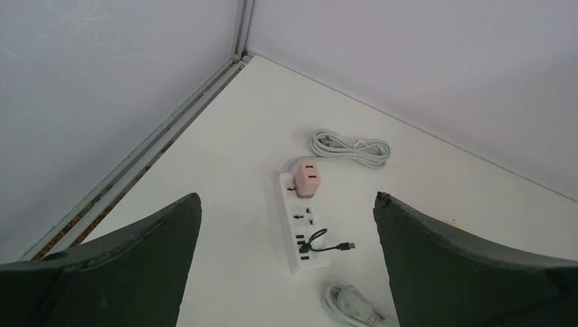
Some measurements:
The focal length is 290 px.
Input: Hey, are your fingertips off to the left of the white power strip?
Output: yep
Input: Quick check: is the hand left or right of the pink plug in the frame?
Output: left
